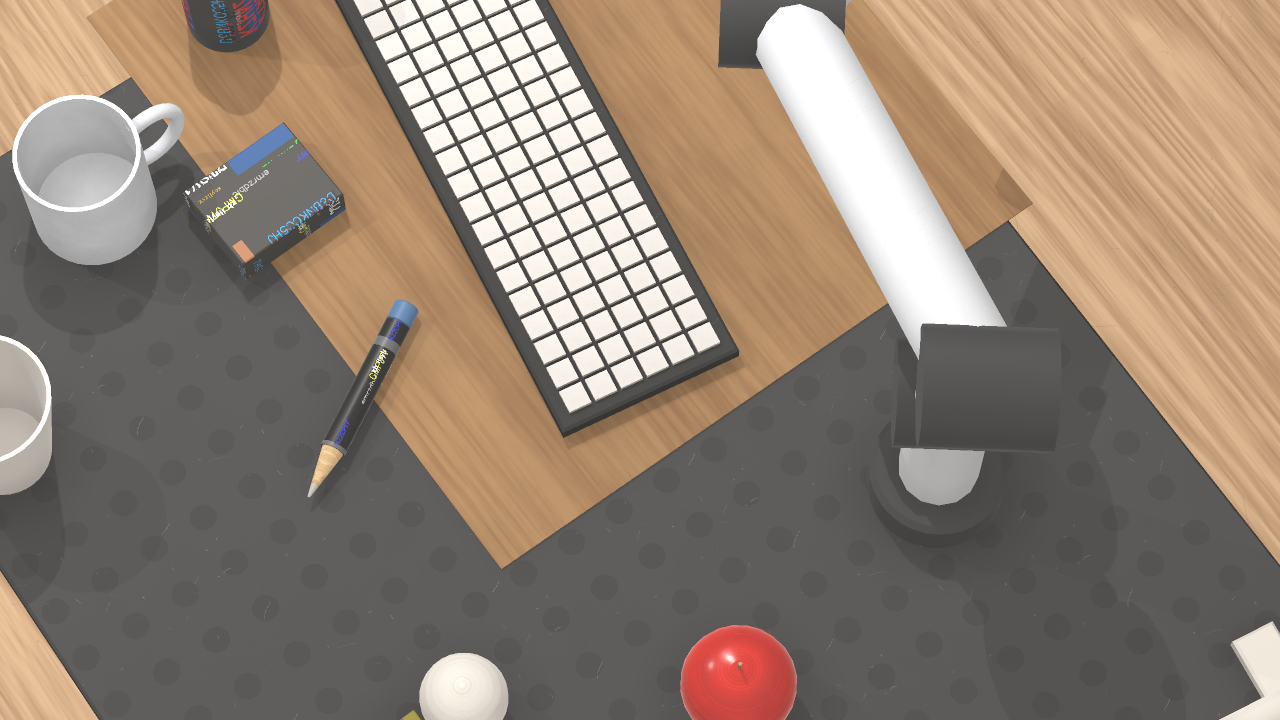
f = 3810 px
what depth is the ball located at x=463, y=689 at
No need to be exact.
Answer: 240 centimetres
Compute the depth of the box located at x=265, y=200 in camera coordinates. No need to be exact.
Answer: 255 centimetres
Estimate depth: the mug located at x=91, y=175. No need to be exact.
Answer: 258 centimetres
